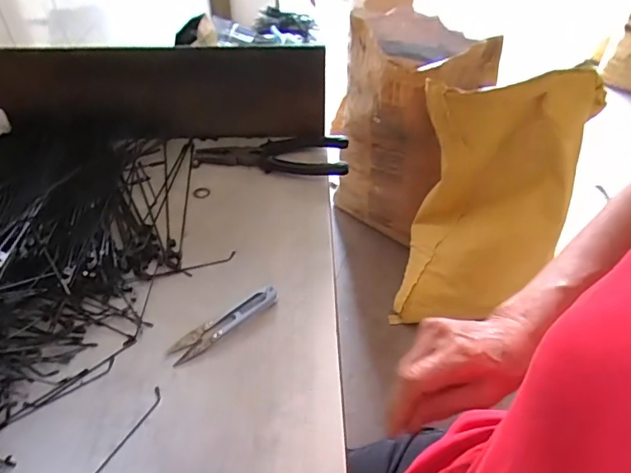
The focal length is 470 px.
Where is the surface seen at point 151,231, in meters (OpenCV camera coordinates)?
(-0.164, -0.005, 0.465)

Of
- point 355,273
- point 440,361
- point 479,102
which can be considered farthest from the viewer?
point 355,273

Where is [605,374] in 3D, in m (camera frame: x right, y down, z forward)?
(0.120, 0.057, 0.194)

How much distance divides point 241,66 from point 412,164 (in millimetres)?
821

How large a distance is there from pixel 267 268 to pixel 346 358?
0.777 meters

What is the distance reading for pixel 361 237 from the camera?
145.6cm

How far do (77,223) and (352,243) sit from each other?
41.77 inches

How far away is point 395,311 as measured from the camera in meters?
1.280

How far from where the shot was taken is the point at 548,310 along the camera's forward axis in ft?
1.202

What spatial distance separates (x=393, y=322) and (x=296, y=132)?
819mm

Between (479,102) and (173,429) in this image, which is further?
(479,102)

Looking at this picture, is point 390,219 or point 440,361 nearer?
point 440,361

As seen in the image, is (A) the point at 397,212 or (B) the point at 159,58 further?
(A) the point at 397,212

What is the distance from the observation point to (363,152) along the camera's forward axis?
1.251m

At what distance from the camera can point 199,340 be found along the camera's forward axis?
0.378 meters

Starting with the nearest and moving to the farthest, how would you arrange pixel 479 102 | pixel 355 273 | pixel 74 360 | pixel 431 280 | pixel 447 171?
pixel 74 360, pixel 479 102, pixel 447 171, pixel 431 280, pixel 355 273

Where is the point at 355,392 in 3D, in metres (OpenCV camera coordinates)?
(0.096, 0.373, 1.110)

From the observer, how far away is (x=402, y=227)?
1446mm

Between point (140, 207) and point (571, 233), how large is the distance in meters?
1.784

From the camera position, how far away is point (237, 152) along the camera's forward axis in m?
0.542

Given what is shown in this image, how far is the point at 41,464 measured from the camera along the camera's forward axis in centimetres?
31.3

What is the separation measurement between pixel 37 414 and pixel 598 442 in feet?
1.151

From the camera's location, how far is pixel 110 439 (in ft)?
1.066
